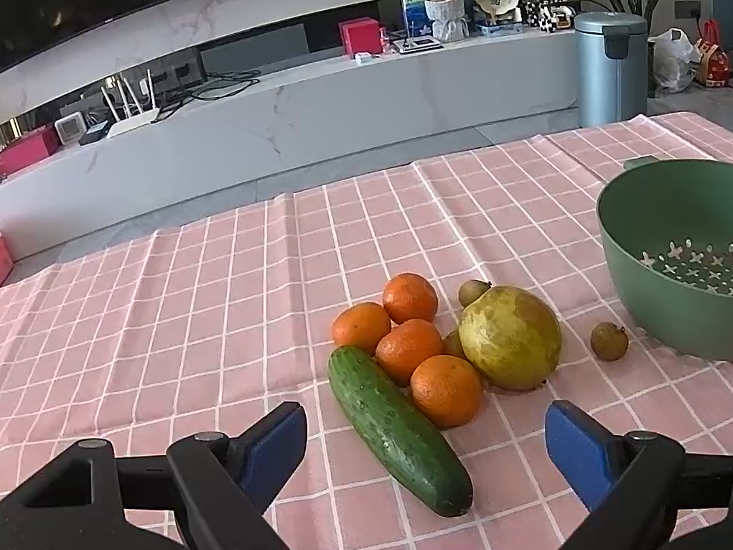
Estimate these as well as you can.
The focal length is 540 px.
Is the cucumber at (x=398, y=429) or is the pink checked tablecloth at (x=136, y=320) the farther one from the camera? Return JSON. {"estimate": "pink checked tablecloth"}
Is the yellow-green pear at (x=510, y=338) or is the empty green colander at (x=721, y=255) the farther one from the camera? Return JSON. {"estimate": "empty green colander"}
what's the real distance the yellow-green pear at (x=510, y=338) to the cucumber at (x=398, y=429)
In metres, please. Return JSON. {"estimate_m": 0.08}
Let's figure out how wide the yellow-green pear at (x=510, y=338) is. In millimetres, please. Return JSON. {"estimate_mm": 66}
